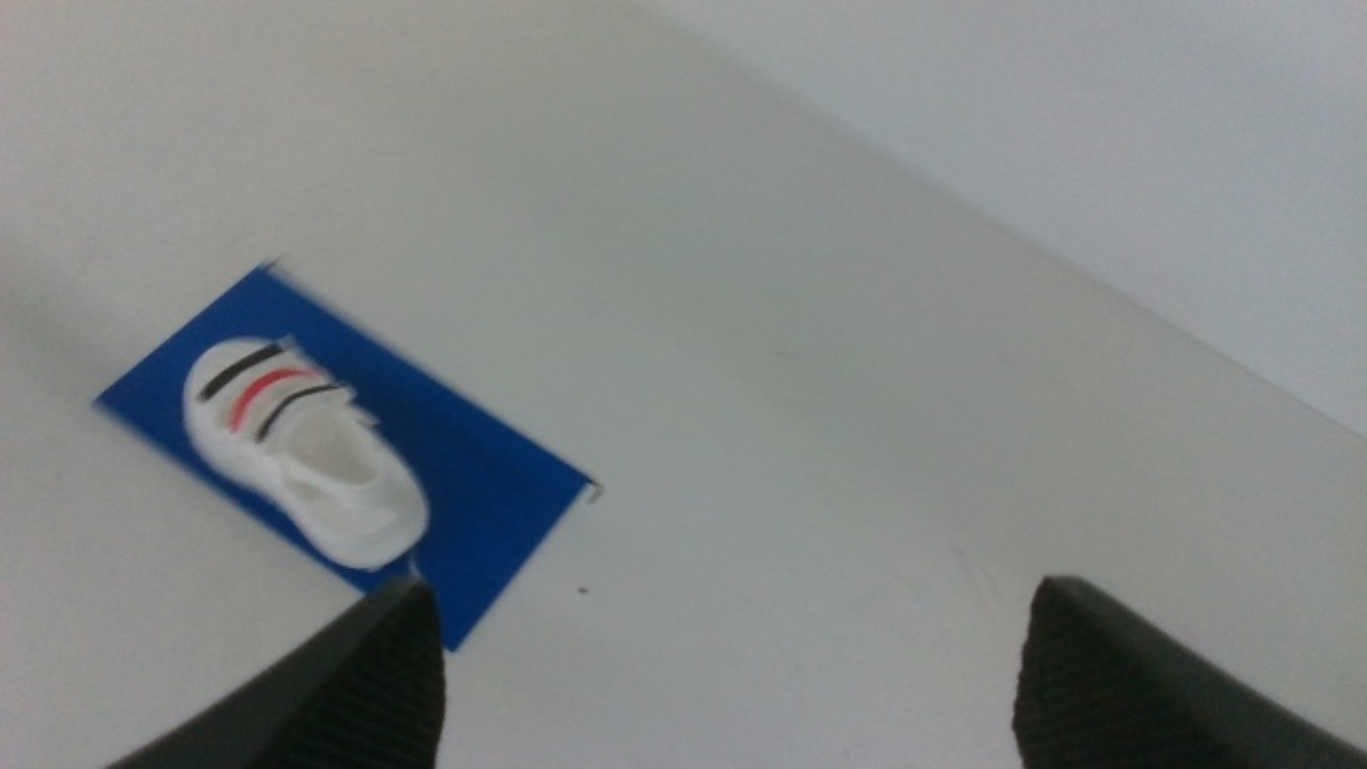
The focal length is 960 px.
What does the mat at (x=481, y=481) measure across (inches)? Around 4.0 in
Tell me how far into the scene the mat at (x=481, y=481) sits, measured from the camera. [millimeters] Around 448 mm
